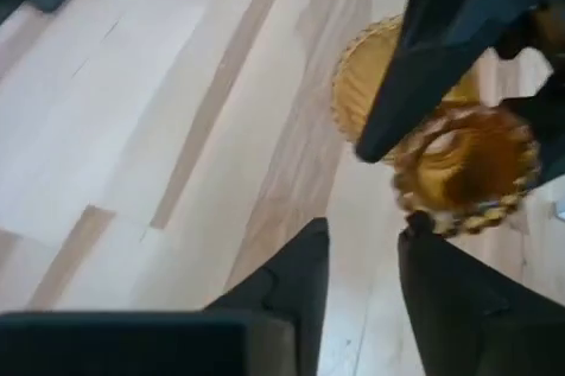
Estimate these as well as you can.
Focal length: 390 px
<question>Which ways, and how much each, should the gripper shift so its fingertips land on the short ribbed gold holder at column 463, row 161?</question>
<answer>right: 0.9 inches, then up: 0.9 inches, then back: 0.1 inches</answer>
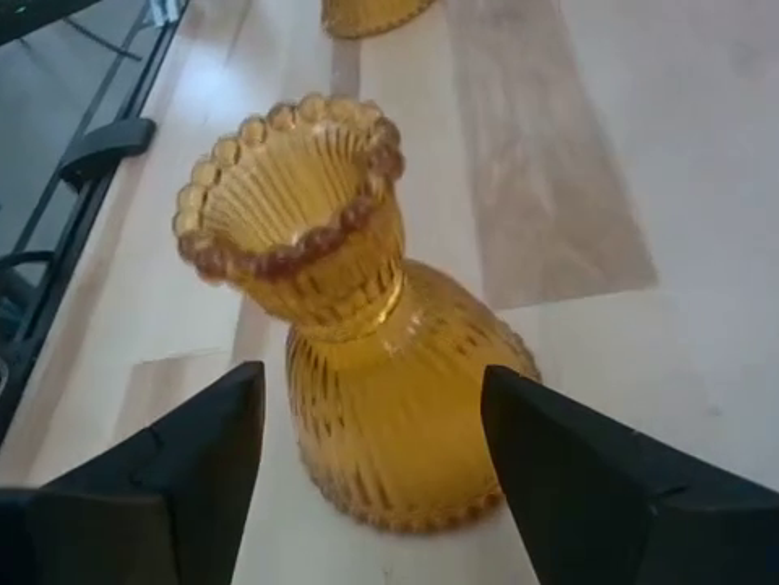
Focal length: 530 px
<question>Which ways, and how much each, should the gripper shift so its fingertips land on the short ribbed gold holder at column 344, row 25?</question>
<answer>left: 0.1 inches, then up: 3.6 inches, then forward: 8.2 inches</answer>
